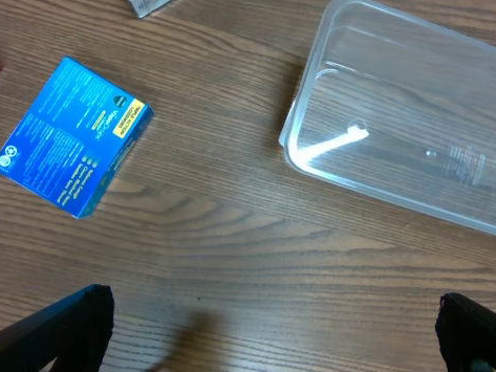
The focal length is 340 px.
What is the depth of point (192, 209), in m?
0.32
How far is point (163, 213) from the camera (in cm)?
31.6
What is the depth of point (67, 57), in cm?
28.2
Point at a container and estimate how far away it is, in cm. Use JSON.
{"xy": [436, 124], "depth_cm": 35.1}
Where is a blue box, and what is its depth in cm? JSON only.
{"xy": [78, 131], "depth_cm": 28.1}
